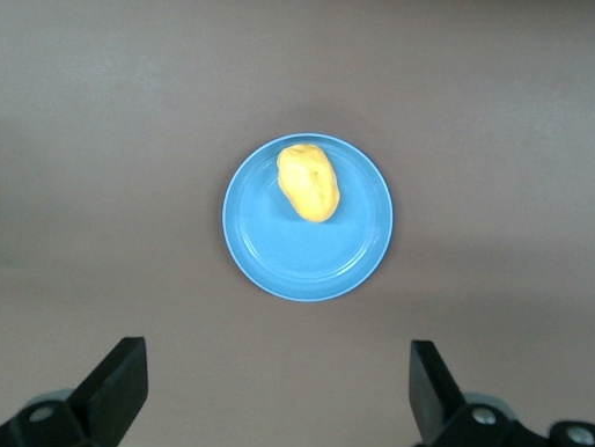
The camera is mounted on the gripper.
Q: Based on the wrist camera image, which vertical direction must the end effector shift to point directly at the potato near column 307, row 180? up
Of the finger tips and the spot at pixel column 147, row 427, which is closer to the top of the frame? the finger tips
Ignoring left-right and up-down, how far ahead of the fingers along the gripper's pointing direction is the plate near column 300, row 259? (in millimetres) 373
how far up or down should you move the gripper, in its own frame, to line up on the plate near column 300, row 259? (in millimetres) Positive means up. -72
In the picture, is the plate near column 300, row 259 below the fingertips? no
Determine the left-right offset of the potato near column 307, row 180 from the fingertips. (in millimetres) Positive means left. -9
